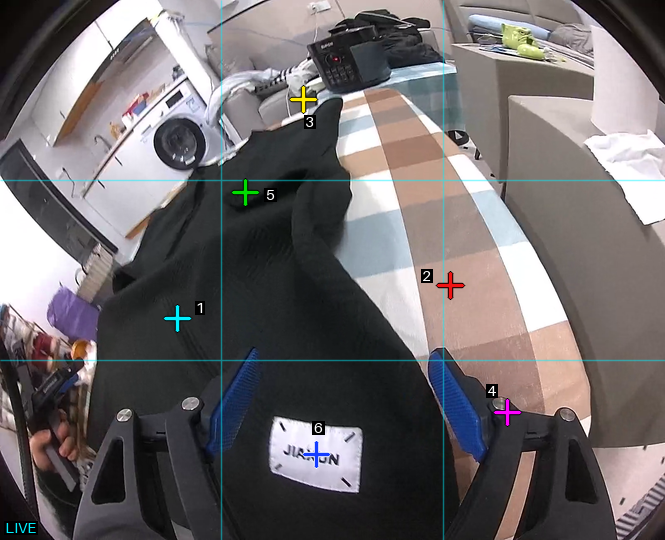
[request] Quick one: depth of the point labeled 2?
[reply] 16.4 cm.
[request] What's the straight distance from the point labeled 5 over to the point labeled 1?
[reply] 18.1 cm.
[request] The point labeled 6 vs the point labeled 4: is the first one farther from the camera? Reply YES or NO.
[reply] YES.
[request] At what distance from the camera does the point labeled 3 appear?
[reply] 129.5 cm.
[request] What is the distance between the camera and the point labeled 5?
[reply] 30.1 cm.
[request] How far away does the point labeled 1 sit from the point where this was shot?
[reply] 23.8 cm.
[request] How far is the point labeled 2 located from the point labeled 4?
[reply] 11.0 cm.
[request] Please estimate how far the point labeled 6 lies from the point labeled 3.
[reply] 177.1 cm.
